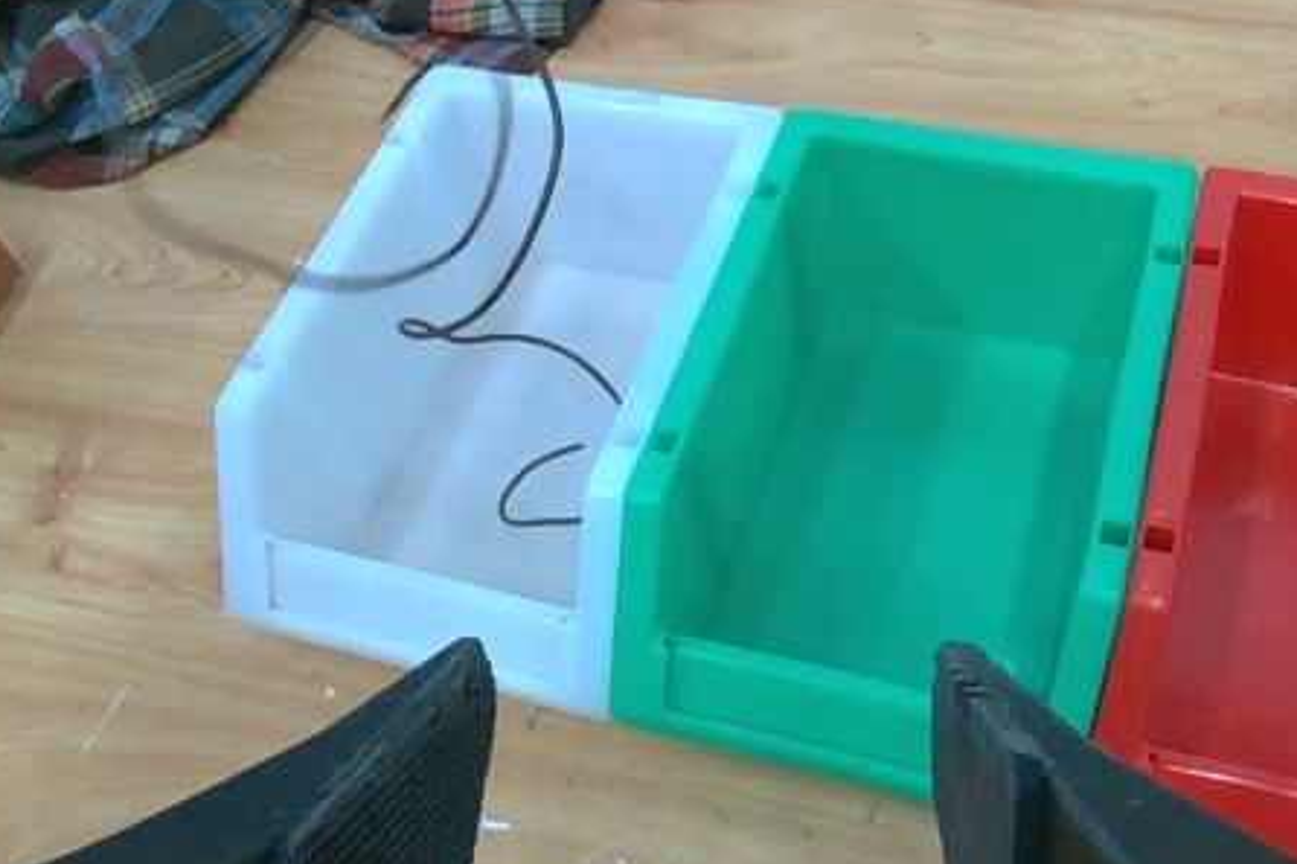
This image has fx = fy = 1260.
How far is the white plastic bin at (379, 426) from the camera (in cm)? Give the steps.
True size ≈ 18.2 cm
Opposite edges: (381, 659), (546, 105)
Apparent size = √((546 − 381)² + (659 − 105)²) = 578 px
Depth = focal length × true size / apparent size = 1260 × 18.2 / 578 = 39.7 cm
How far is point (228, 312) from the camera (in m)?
0.464
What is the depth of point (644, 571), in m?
0.313
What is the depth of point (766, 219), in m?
0.352
